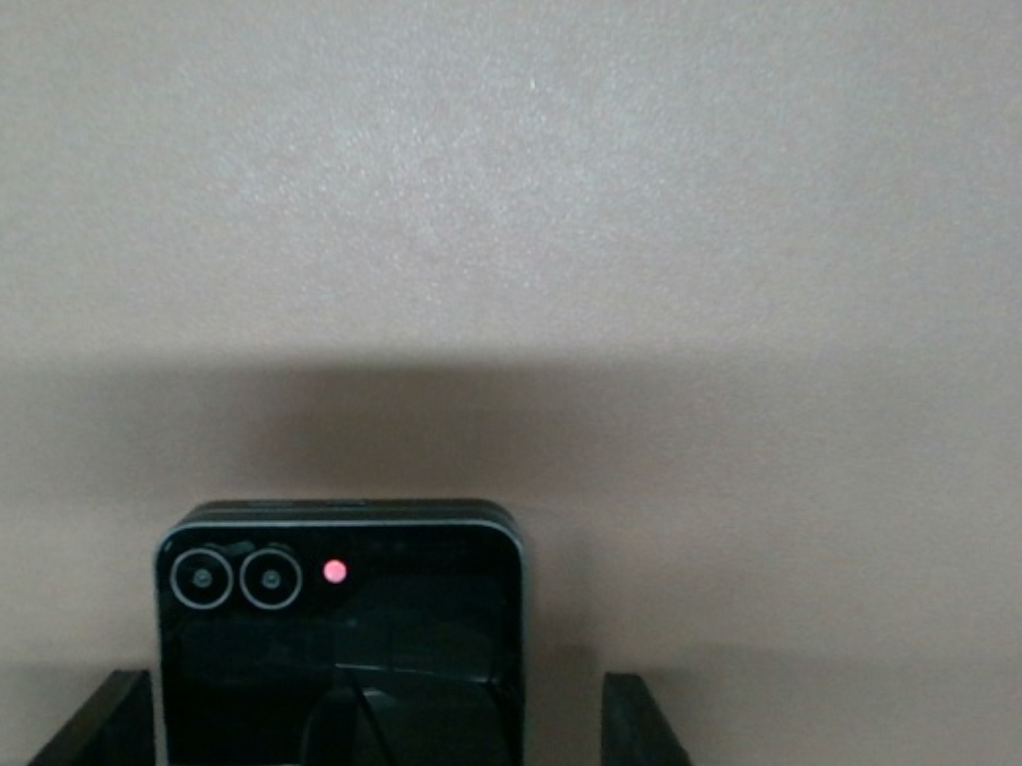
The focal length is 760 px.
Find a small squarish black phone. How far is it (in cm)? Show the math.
Location: (342, 680)
Edge pixels: (162, 682), (525, 682)
Span in pixels = 525 - 162 = 363 px
Real span: about 6.6 cm
Distance = focal length * real span / span in pixels = 760 * 6.6 / 363 = 13.8 cm
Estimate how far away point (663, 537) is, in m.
0.15
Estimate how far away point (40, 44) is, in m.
0.14
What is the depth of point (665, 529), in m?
0.15
